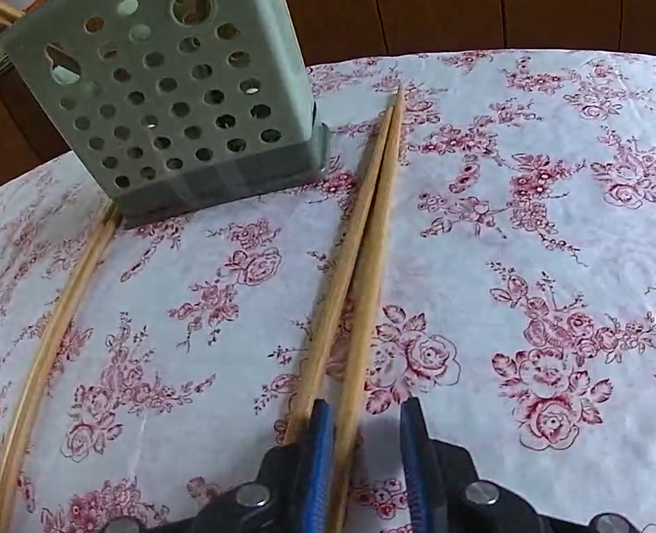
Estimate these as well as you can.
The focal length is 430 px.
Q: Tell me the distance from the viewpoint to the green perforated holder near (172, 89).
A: The camera sees the green perforated holder near (172, 89) at a depth of 17.8 centimetres.
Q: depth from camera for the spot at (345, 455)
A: The z-distance from the camera to the spot at (345, 455) is 12.0 centimetres.
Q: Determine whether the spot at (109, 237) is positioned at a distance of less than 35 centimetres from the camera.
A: Yes.
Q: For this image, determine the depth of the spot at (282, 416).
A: In this image, the depth of the spot at (282, 416) is roughly 13.7 centimetres.
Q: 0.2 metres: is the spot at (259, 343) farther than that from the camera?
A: No.
